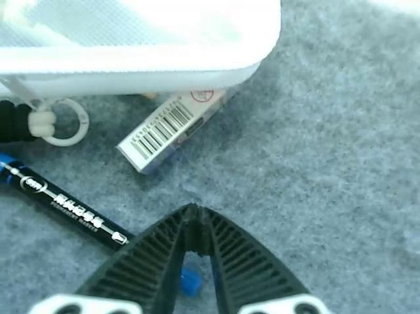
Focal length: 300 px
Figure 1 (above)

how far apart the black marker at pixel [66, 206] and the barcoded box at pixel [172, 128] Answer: 0.057 m
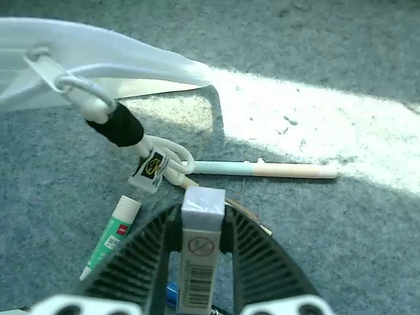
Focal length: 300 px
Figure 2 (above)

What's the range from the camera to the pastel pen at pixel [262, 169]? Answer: 0.262 m
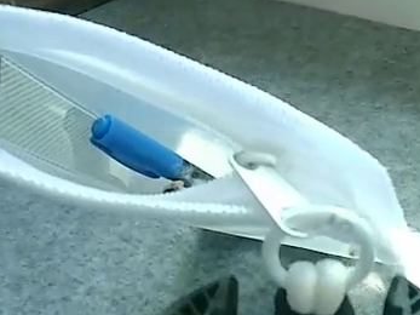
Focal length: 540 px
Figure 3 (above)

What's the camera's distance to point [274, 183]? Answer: 0.116 m
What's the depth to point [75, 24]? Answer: 0.132 m
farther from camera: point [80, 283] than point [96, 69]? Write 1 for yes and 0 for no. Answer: 1
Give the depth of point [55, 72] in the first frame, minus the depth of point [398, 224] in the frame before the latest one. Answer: -0.129 m
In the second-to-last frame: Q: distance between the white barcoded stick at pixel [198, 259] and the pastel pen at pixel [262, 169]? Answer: 0.149 m
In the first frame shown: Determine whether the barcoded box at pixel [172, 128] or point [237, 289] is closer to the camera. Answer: Point [237, 289]
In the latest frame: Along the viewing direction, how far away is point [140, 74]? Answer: 0.129 m
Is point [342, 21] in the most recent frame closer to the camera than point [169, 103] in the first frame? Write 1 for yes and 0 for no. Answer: 0
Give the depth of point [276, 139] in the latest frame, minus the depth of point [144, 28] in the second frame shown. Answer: -0.245 m
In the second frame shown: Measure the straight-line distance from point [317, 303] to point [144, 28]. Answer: 0.364 m
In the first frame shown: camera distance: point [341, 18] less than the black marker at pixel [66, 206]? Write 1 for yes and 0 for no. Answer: 0
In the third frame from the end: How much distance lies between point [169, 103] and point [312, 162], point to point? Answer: 0.070 m
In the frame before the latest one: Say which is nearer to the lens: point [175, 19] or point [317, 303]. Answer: Point [317, 303]
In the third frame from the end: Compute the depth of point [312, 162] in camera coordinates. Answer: 0.136 m
